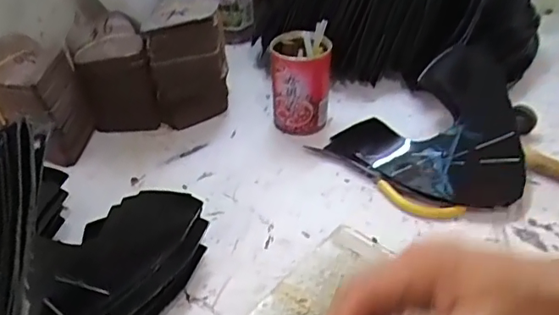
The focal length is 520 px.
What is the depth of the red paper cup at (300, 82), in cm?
58.3
